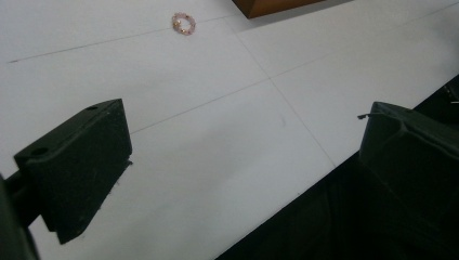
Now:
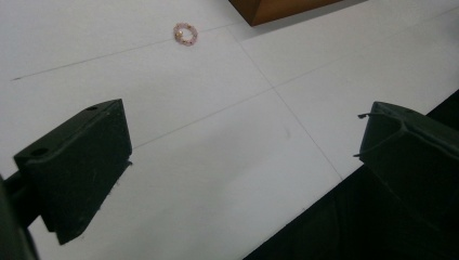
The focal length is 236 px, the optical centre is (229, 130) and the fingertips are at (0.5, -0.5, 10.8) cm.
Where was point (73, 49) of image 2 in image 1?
[70, 34]
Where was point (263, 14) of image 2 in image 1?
[260, 7]
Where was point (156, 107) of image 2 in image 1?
[155, 94]
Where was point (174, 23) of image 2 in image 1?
[172, 13]
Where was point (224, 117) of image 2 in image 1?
[222, 105]
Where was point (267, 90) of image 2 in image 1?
[264, 80]
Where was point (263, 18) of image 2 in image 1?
[260, 11]
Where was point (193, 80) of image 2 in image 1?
[191, 69]
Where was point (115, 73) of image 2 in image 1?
[114, 59]
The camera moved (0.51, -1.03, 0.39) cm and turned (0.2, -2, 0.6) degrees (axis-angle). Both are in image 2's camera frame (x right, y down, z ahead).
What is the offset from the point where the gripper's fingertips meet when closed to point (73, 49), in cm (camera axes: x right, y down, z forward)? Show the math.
Match in image 1: (70, 34)
Lens distortion: small
With the camera's turn undone = (70, 34) rotated by (-0.2, 2, -0.6) degrees = (81, 39)
Shift in y = 39 - 49 = -10 px
Pixels from centre = 39 - 130 = -91 px
Depth = (focal length * move down - pixels from centre * move ahead) / shift = (236 * (-1.03) - (-91) * 0.39) / (-10) = (-243.08 - (-35.49)) / (-10) = -207.59 / (-10) = 20.8 cm
Right of the camera: about -14.0 cm
Down from the camera: about -7.2 cm
Offset = (right, down, depth) - fingertips = (-14.0, -7.2, 20.8) - (0.5, -0.5, 10.8) = (-14.5, -6.7, 10.0) cm
Between the fingers? no
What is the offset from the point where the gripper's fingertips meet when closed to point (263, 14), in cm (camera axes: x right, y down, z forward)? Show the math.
Match in image 1: (260, 7)
Lens distortion: small
With the camera's turn undone = (260, 7) rotated by (-0.2, 2, -0.6) degrees = (267, 7)
Shift in y = 7 - 14 = -7 px, too small to triangulate
Estimated depth: about 26.5 cm
Right of the camera = (x - centre x) * depth / focal length = (263 - 229) * 26.5 / 236 = 3.8 cm
Down from the camera = (y - centre y) * depth / focal length = (14 - 130) * 26.5 / 236 = -13.0 cm
Offset = (right, down, depth) - fingertips = (3.8, -13.0, 26.5) - (0.5, -0.5, 10.8) = (3.3, -12.5, 15.7) cm
Between the fingers? no
